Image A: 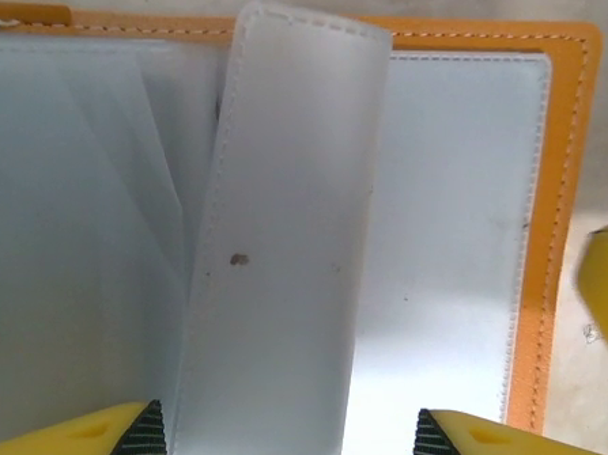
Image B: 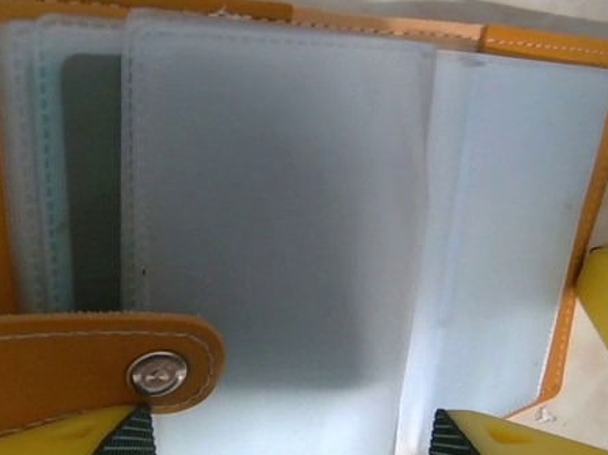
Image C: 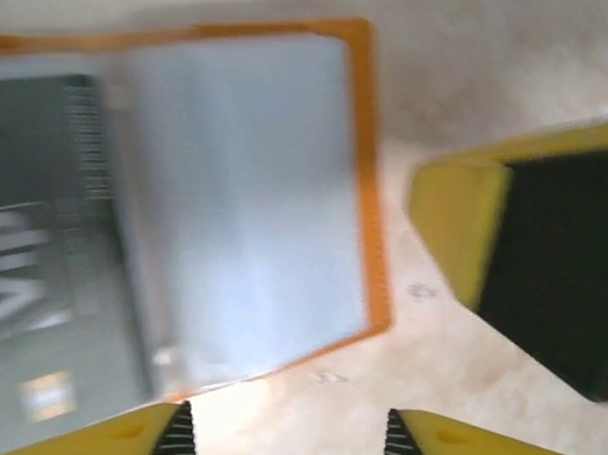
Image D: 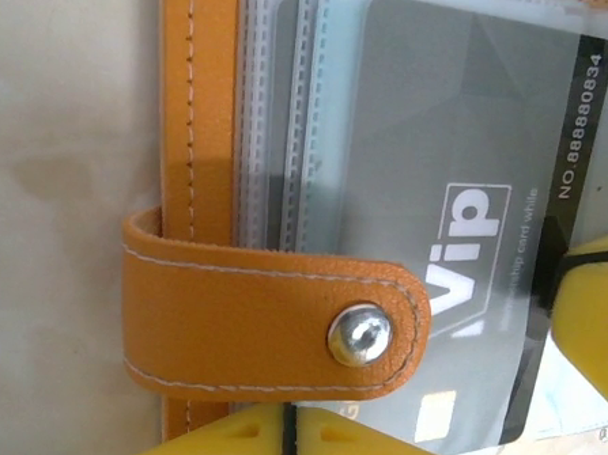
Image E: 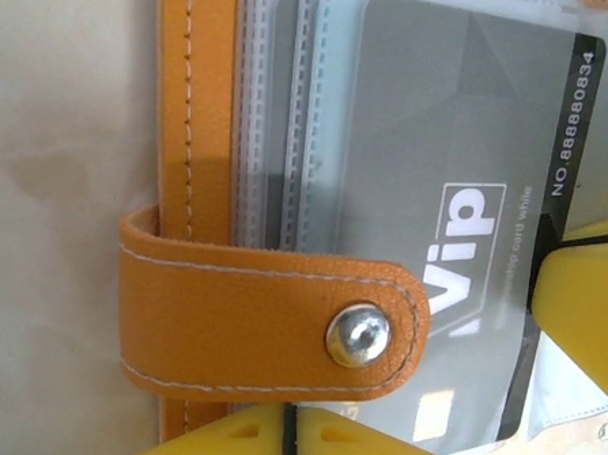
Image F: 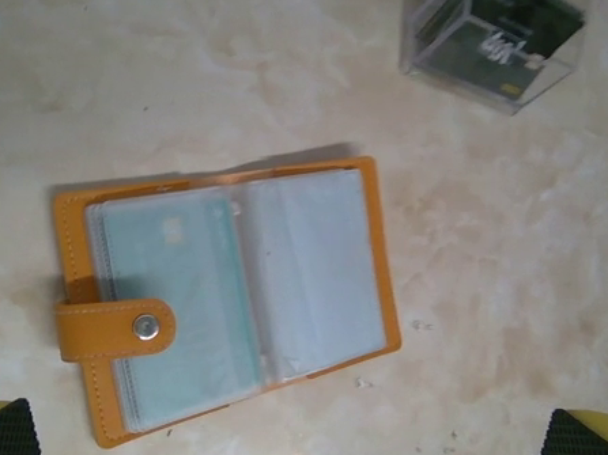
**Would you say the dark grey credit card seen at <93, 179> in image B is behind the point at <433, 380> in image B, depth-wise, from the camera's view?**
No

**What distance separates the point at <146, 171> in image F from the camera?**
0.231 m

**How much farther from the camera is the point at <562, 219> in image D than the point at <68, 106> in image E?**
0.034 m

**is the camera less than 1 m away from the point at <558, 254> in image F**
Yes

